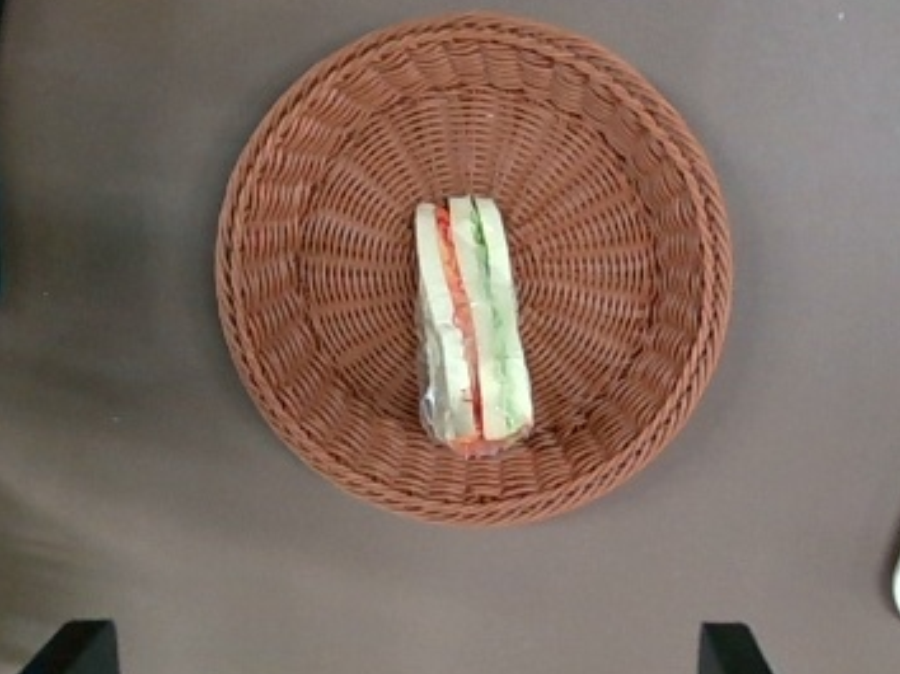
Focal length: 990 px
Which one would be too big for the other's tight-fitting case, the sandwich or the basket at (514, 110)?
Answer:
the basket
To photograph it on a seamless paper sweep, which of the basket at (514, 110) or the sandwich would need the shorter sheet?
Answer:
the sandwich
